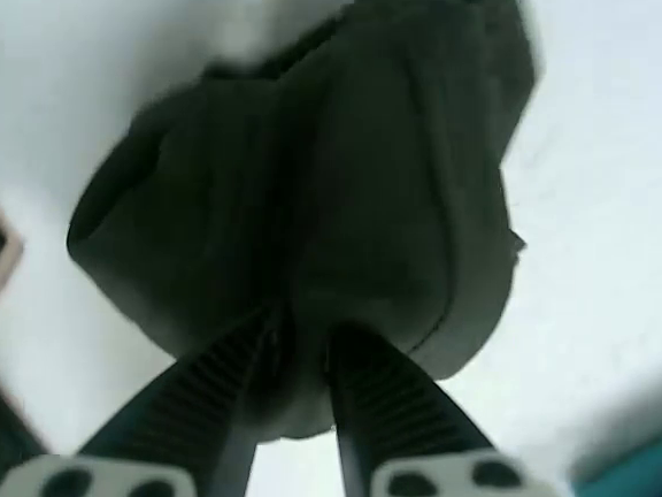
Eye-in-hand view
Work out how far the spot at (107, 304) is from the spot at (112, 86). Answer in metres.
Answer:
approx 0.097 metres
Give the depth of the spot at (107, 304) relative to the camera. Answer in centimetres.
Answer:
24.0 centimetres or so.
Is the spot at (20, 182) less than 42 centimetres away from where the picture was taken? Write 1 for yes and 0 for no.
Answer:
1
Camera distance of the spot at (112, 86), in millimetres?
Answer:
Roughly 214 millimetres.
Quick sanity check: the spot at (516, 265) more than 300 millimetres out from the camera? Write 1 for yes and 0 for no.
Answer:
0
